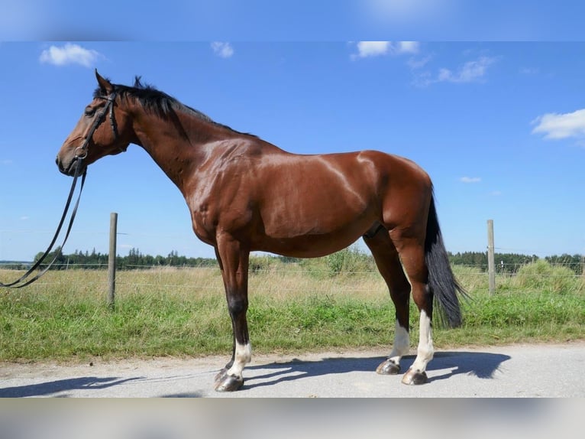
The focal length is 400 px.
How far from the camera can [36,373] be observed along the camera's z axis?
4301mm

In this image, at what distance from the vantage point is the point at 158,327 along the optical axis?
5.88m

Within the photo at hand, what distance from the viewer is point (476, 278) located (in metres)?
9.86

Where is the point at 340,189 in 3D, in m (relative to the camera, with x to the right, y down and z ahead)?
(0.49, -0.31, 4.07)

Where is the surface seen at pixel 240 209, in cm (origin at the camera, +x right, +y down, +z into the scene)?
(-51, -10, 387)

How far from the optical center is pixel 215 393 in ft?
11.6

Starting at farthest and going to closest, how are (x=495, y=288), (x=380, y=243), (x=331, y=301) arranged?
(x=495, y=288), (x=331, y=301), (x=380, y=243)

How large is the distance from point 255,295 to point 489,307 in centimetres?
430

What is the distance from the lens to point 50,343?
17.3 ft

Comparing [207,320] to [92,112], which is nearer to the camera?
[92,112]

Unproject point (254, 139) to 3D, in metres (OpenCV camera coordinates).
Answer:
(-0.41, -0.87, 4.34)

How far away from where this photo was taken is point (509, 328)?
6.33m

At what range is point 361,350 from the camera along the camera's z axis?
5391 millimetres

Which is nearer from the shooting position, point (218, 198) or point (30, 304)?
point (218, 198)

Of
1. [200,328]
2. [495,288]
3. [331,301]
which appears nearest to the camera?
[200,328]

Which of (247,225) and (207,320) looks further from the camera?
(207,320)

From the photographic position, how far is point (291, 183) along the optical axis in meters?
4.05

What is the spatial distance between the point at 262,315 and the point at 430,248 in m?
3.05

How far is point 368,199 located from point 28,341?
4.78 metres

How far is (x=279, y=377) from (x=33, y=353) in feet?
10.3

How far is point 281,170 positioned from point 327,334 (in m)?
2.92

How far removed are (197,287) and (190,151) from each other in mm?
4540

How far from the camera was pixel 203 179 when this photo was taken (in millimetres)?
4031
